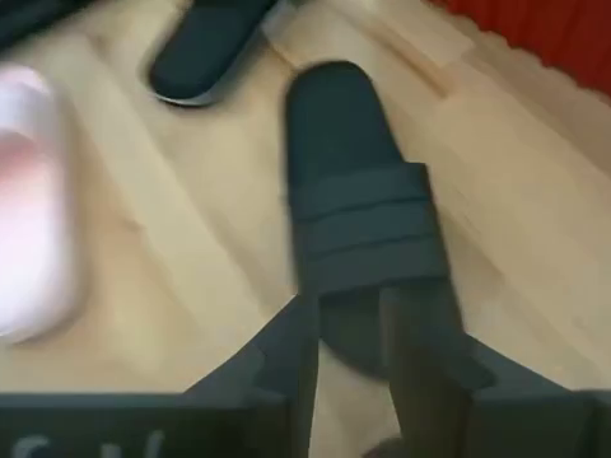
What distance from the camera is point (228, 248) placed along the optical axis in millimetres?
305

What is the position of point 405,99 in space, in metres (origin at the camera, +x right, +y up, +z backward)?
(0.083, 0.107, -0.337)

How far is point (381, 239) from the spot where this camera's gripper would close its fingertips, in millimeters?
132

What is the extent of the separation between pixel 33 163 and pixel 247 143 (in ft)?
0.549

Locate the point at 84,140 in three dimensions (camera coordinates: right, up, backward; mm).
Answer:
(-198, 79, -370)

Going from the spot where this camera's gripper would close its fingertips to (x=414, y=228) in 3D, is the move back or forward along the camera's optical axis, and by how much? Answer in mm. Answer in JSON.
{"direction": "forward", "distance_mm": 128}

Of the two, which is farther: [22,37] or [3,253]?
[22,37]

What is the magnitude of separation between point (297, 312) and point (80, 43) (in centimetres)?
45.5

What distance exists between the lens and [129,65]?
1.318ft

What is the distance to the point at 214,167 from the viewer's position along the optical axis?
0.337 meters

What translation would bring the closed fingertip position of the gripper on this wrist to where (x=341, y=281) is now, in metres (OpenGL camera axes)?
(0.008, -0.011, -0.125)

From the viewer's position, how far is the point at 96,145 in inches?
14.42

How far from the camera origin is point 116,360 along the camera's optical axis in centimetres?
28.3

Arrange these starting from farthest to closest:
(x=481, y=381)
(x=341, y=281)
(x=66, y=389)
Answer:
(x=66, y=389)
(x=341, y=281)
(x=481, y=381)

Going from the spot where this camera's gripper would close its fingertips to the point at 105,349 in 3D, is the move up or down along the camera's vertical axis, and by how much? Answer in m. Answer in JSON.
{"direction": "down", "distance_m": 0.065}

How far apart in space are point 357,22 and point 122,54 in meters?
0.232

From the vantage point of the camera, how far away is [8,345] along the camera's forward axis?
0.300 metres

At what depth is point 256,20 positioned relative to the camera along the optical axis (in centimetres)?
37.3

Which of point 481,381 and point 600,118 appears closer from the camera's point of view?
point 481,381

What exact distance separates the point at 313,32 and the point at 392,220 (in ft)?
0.768

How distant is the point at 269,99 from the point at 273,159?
63 mm

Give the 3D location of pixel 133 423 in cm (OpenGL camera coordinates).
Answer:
(-1.5, -1.6, -3.5)

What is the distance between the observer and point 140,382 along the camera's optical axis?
0.274 meters

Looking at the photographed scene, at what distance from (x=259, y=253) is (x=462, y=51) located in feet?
0.805

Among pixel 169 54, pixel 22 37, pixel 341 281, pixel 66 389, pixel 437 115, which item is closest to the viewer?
pixel 341 281

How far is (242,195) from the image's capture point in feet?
1.057
